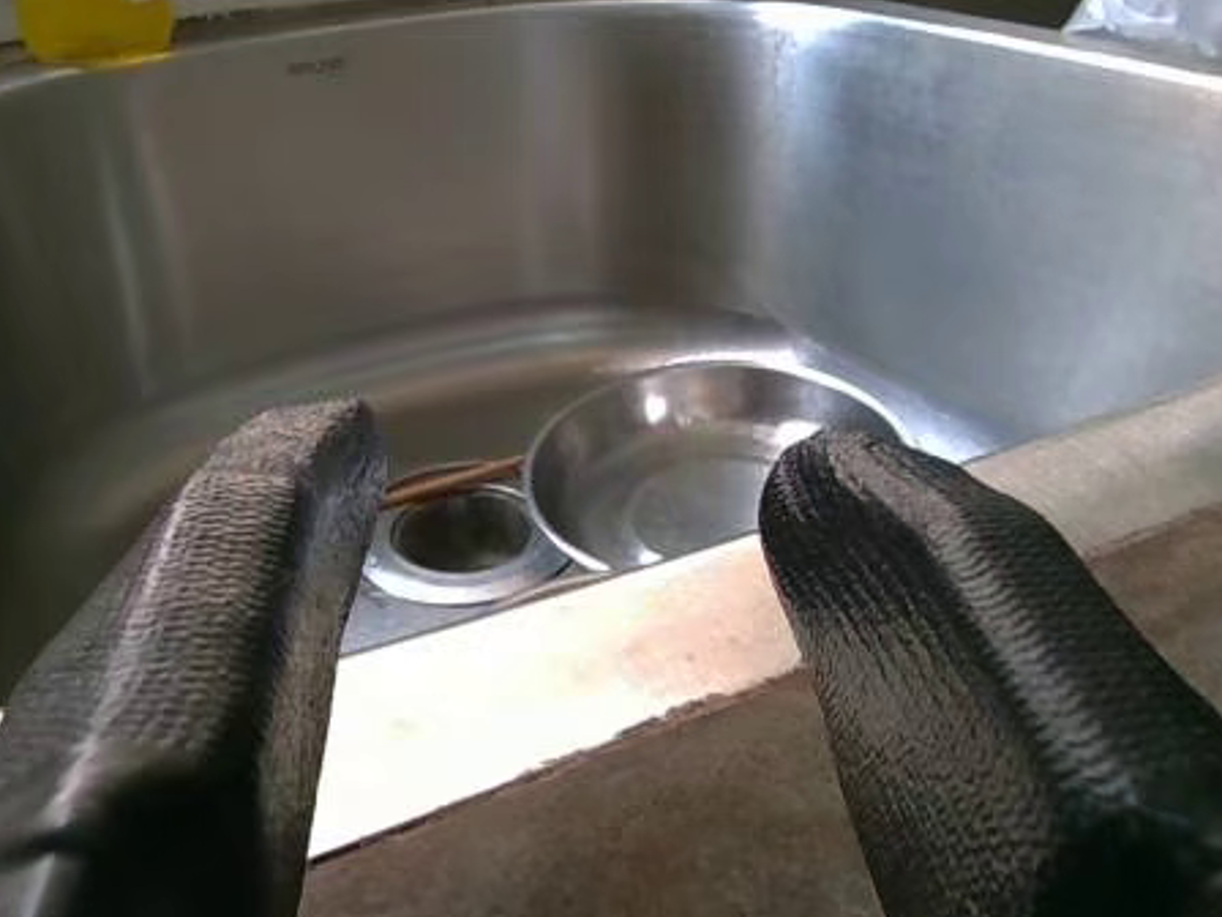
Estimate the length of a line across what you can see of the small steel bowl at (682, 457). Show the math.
Physical size ~ 17.3 cm
Edge pixels: (529, 506), (870, 399)
Apparent size = sqrt((870 - 529)**2 + (506 - 399)**2) = 357 px
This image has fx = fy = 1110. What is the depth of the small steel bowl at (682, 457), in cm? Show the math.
Depth = focal length * physical size / apparent size = 1110 * 17.3 / 357 = 53.8 cm
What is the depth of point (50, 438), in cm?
49.3
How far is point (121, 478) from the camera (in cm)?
51.9
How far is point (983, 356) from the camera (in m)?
0.488
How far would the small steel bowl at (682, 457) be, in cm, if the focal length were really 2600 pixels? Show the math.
Depth = focal length * physical size / apparent size = 2600 * 17.3 / 357 = 126.0 cm
